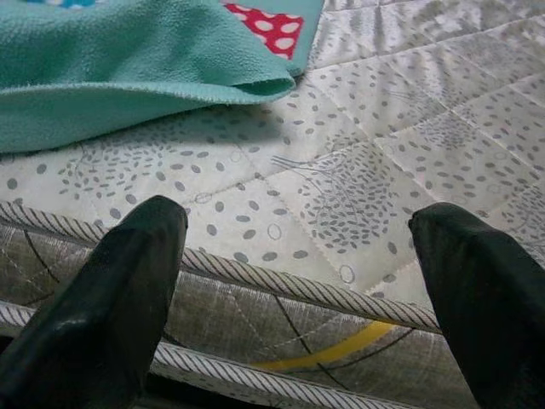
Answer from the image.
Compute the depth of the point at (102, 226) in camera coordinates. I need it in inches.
Close to 7.7 inches.
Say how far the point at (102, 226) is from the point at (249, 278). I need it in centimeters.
roughly 8.8 centimeters
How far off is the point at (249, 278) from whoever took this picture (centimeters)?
The point at (249, 278) sits about 18.8 centimeters away.
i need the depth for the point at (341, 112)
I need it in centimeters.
The depth is 29.7 centimeters.
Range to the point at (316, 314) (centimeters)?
The point at (316, 314) sits about 18.7 centimeters away.
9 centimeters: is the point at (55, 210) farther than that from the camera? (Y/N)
Y
